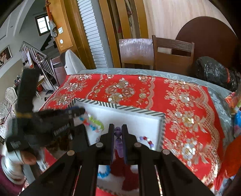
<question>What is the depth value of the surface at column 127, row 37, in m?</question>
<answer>0.744 m.</answer>
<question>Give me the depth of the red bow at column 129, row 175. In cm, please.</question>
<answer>15.1 cm.</answer>
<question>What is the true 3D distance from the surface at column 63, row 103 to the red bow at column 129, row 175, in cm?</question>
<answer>41.1 cm.</answer>
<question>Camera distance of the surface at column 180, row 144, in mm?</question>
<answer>189 mm.</answer>
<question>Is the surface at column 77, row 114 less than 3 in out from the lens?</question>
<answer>No.</answer>
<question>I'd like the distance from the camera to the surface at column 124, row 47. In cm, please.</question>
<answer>79.3 cm.</answer>
